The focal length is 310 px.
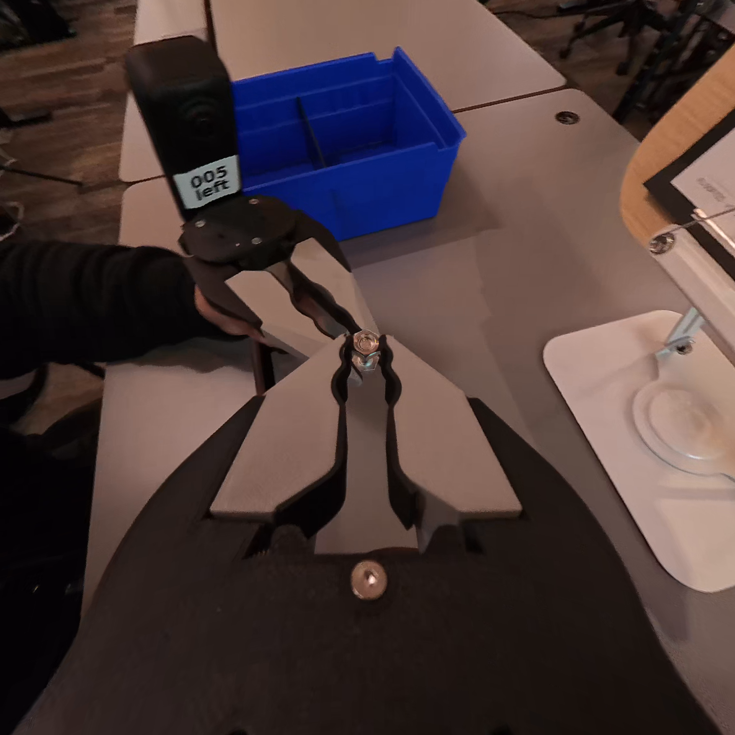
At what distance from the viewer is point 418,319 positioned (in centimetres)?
34.4

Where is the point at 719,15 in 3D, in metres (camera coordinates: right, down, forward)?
(0.509, -0.508, 0.446)

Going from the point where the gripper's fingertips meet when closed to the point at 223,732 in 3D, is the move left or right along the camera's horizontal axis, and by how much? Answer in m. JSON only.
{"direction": "left", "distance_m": 0.016}

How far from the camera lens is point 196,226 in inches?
7.94

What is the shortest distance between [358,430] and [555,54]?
119.18 inches

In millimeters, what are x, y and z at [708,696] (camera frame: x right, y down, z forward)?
(228, 220, 206)

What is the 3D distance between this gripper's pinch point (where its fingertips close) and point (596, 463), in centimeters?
25.4

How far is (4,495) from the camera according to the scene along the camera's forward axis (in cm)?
32.8

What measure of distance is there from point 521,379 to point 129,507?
38.4 centimetres

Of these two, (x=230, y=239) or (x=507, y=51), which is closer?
(x=230, y=239)

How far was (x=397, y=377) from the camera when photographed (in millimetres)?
104

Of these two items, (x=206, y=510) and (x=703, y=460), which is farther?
(x=703, y=460)

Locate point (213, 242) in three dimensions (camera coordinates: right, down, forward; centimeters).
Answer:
(-9.8, -7.9, 19.6)

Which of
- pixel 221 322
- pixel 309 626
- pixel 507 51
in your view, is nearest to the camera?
pixel 309 626

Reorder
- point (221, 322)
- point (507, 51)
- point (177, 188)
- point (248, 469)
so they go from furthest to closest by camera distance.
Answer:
point (507, 51), point (221, 322), point (177, 188), point (248, 469)

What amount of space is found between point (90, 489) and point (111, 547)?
23.5cm

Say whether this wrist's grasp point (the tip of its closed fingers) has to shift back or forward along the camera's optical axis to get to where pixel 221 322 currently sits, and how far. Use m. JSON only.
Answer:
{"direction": "forward", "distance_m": 0.101}

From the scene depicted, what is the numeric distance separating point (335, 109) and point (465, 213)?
23.6 centimetres

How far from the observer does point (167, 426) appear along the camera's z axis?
1.001ft

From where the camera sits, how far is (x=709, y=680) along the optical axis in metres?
0.209

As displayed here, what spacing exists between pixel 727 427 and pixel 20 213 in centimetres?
264.3

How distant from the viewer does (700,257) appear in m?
0.166

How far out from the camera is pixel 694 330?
271mm

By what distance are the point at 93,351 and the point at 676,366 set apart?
589 mm

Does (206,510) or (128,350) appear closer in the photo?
(206,510)

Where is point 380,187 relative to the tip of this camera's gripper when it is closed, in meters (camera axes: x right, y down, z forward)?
(0.015, -0.182, 0.184)

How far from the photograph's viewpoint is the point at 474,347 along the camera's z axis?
1.070 ft
